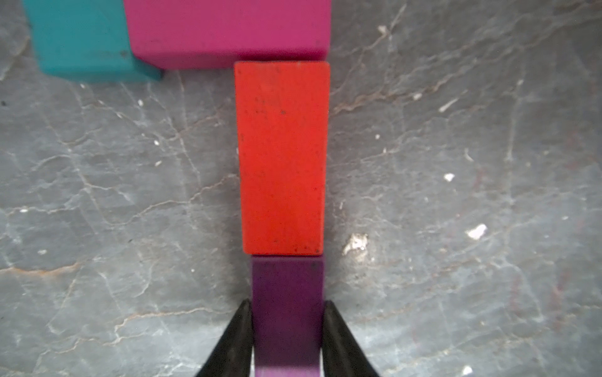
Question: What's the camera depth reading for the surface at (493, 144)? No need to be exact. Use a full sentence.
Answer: The surface at (493, 144) sits 83mm from the camera.

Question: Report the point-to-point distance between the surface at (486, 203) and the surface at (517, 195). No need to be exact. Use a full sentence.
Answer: The surface at (517, 195) lies at a distance from the surface at (486, 203) of about 13mm.

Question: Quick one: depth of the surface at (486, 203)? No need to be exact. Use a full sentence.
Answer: The range from the camera to the surface at (486, 203) is 88mm.

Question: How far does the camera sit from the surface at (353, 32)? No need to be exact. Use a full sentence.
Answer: The camera sees the surface at (353, 32) at a depth of 75mm.

